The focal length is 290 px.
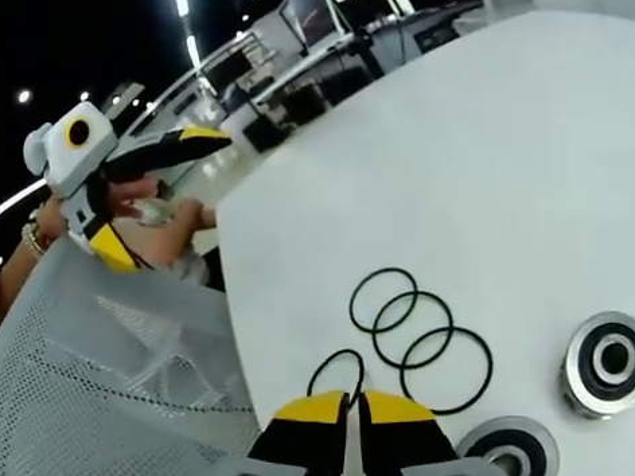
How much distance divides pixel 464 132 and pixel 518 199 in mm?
111

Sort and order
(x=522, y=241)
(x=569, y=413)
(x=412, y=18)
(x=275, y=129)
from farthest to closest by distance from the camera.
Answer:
(x=275, y=129), (x=412, y=18), (x=522, y=241), (x=569, y=413)

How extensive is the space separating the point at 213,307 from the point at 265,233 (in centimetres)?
9.7

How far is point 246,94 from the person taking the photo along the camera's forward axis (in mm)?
3545

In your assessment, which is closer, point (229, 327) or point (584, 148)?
point (584, 148)

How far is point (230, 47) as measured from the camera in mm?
4779

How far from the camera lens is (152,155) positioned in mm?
225

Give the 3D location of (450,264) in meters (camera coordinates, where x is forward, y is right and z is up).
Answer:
(0.148, 0.075, -0.015)

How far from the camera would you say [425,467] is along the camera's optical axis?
0.05m

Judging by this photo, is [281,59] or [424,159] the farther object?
[281,59]

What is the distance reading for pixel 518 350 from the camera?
95mm

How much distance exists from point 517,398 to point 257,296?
20.3 cm

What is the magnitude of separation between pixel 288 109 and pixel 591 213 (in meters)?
4.08

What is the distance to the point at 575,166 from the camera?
13.1cm

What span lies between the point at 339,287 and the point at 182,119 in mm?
6311

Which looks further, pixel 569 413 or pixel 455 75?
pixel 455 75

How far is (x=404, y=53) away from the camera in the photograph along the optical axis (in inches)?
65.84

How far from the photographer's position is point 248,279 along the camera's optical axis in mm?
264

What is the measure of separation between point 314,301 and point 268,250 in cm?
10.2

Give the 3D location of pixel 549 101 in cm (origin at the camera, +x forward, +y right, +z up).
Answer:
(18.8, 22.3, 14.3)

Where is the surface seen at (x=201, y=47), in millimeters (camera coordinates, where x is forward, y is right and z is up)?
(4281, -2373, 3676)

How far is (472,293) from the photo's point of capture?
128 millimetres

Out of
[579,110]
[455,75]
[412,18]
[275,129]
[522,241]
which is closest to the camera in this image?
[522,241]
